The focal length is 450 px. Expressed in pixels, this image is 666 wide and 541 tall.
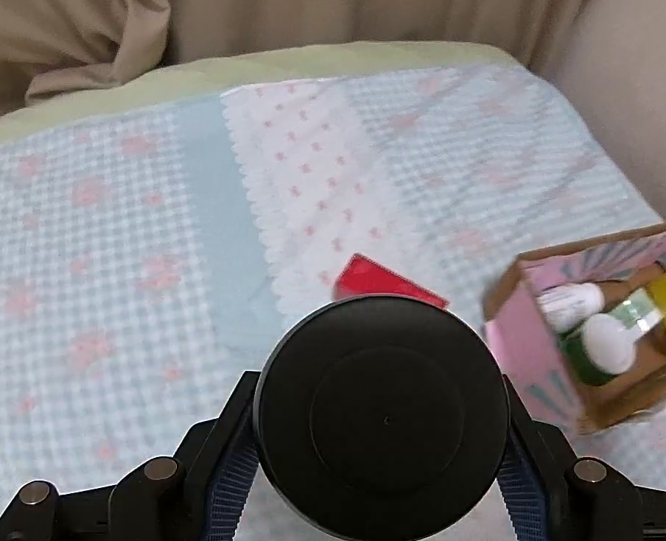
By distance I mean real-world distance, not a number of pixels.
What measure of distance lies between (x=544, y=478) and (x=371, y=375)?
3.7 centimetres

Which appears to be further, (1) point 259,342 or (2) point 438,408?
(1) point 259,342

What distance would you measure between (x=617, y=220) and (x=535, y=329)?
12.55 inches

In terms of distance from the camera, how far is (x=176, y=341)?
40.7 cm

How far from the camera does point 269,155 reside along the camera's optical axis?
0.543 metres

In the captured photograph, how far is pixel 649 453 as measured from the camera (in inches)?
14.62

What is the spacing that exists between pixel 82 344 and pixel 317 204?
29.4 centimetres

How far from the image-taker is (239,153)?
1.770 feet

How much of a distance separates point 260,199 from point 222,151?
0.091 meters

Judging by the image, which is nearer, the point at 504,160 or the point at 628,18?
the point at 504,160

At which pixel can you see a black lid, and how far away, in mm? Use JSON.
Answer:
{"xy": [382, 419], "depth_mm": 78}

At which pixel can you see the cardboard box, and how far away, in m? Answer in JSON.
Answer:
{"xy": [635, 407], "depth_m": 0.323}

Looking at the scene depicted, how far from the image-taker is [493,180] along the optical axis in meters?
0.559

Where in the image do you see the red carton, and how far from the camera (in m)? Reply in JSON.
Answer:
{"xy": [384, 280], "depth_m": 0.425}

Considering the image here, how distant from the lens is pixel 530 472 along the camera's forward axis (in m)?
0.073

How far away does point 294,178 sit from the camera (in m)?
0.526

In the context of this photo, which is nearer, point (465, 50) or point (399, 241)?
point (399, 241)

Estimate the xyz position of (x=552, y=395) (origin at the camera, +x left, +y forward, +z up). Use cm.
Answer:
(-18.6, 34.8, -10.8)

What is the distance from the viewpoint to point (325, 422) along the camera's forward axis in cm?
7.8

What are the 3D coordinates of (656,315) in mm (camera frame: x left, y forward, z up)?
(-342, 395, -49)
